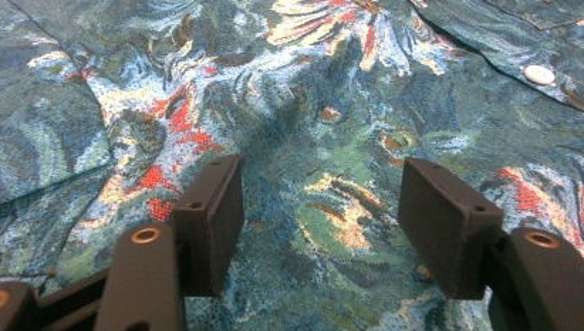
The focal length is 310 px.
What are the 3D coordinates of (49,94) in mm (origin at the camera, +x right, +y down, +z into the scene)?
(-103, -30, 130)

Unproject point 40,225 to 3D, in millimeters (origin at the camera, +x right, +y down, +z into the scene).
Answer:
(-83, 20, 101)

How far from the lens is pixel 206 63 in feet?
0.470

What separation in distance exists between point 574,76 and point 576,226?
0.096m

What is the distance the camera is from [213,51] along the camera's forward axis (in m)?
0.149

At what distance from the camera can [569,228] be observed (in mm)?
108

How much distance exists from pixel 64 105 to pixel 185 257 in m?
0.104

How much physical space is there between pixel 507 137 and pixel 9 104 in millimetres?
211

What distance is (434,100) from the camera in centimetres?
14.2

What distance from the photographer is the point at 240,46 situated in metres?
0.153

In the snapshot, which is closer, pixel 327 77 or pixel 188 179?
pixel 188 179

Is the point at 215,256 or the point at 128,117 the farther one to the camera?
the point at 128,117

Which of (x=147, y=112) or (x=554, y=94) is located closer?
(x=147, y=112)

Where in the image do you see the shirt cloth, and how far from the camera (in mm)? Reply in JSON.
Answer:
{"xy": [313, 88], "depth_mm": 140}

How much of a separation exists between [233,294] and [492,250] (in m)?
0.070

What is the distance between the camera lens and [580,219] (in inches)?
4.34

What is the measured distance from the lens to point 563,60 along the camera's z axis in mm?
164

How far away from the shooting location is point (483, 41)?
16.8cm
